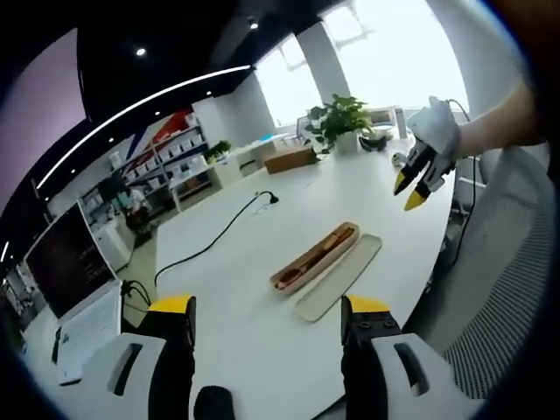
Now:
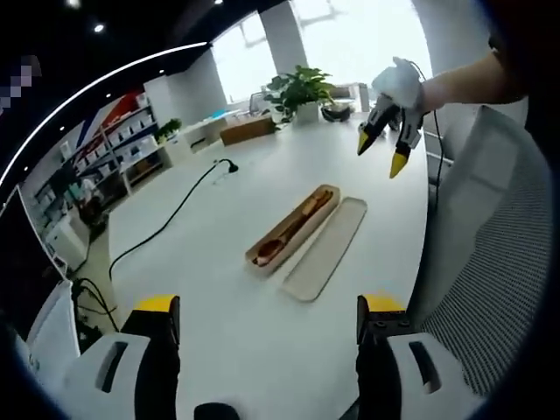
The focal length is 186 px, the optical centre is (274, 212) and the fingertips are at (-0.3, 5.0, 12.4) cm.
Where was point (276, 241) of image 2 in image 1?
[297, 270]
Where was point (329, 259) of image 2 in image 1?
[338, 287]
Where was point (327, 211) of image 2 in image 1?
[346, 246]
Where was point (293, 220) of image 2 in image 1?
[314, 254]
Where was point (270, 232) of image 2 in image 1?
[293, 262]
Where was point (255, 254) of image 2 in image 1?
[277, 280]
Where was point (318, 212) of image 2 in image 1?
[337, 247]
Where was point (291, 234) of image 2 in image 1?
[311, 265]
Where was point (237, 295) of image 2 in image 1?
[258, 313]
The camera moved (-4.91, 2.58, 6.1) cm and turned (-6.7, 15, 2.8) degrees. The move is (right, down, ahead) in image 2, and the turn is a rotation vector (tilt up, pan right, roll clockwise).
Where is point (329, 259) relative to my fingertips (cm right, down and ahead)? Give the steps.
In image 1: (338, 287)
Lens distortion: too large to triangulate
Depth ≈ 27.7 cm
Right of the camera ≈ 8.7 cm
Down from the camera ≈ 7.4 cm
From the fingertips = (right, down, depth) − fingertips = (8.7, 7.4, 27.7) − (-0.3, 5.0, 12.4) = (9.0, 2.4, 15.3) cm
If I closed now, would that point be between the fingertips? no
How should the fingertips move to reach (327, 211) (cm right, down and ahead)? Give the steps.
In image 1: (346, 246)
Lens distortion: too large to triangulate
Depth ≈ 35.5 cm
Right of the camera ≈ 10.5 cm
Down from the camera ≈ -0.2 cm
From the fingertips = (right, down, depth) − fingertips = (10.5, -0.2, 35.5) − (-0.3, 5.0, 12.4) = (10.8, -5.2, 23.1) cm
If I closed now, would that point be between the fingertips? no
